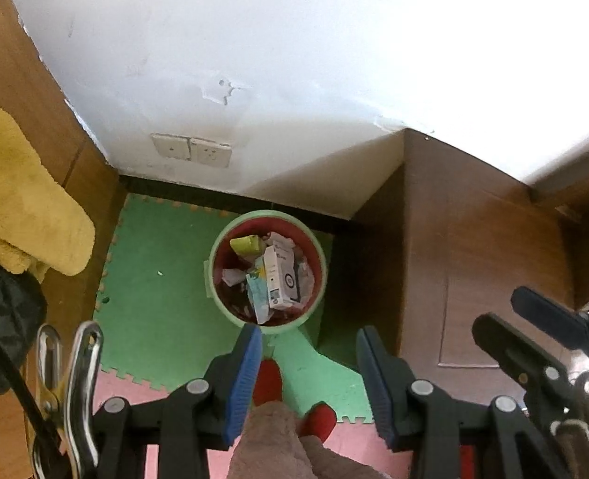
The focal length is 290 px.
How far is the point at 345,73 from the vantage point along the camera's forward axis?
0.319 m

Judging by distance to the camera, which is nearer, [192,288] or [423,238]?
[423,238]

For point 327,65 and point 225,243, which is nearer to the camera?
point 327,65

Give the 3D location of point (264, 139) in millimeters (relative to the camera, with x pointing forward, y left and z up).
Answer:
(491, 55, 179)

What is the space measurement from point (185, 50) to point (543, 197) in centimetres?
62.7

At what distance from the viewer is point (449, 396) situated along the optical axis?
6.4cm

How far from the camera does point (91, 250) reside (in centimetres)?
39.8

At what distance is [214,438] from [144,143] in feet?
2.083

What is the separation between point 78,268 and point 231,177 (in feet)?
1.282

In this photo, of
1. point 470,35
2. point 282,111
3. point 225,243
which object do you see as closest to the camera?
point 470,35

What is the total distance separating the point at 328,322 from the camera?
69.3 centimetres

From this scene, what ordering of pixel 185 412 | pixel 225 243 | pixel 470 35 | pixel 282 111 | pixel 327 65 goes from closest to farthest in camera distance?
pixel 185 412 < pixel 470 35 < pixel 327 65 < pixel 282 111 < pixel 225 243

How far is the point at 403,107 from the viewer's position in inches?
13.80

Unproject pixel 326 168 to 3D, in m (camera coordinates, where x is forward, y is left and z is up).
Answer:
(0.546, -0.062, 0.140)

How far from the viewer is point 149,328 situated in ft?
2.344

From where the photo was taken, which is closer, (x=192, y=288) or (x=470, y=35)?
(x=470, y=35)

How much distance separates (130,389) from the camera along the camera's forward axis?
2.154ft

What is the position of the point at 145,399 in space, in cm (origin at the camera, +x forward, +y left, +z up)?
(65.7, 44.4, -45.5)

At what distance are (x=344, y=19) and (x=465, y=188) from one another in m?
0.290

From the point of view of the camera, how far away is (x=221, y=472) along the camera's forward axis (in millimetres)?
632

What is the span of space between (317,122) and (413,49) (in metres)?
0.198

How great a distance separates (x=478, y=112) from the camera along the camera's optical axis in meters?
0.310

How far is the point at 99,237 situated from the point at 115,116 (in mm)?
368
